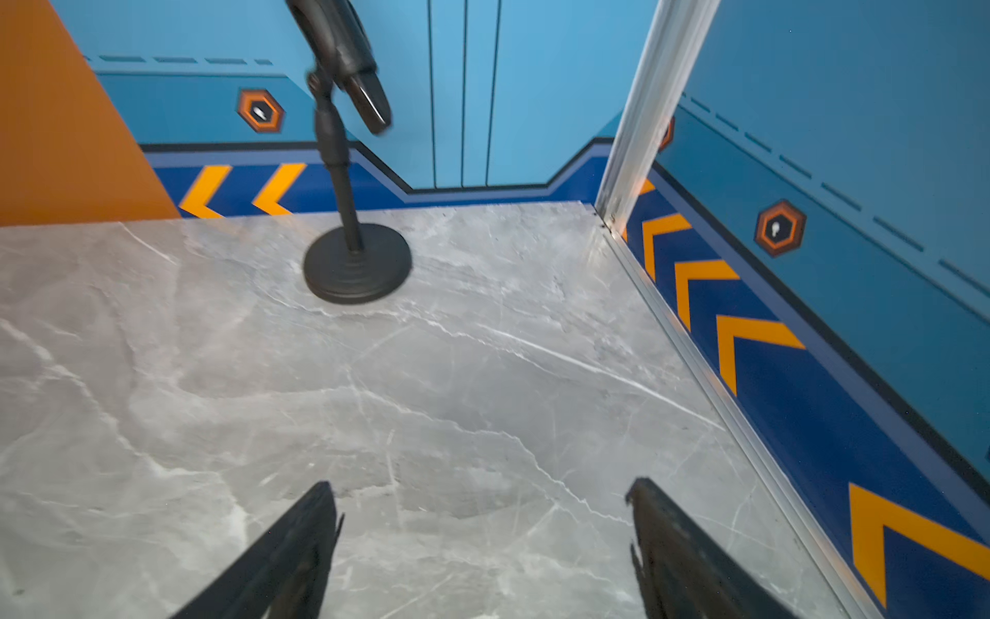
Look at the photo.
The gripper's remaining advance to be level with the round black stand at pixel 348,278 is 27 centimetres.
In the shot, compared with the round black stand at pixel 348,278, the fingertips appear lower.
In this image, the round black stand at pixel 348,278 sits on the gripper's left.
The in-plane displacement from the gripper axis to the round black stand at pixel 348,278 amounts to 14 centimetres to the left and 5 centimetres down.
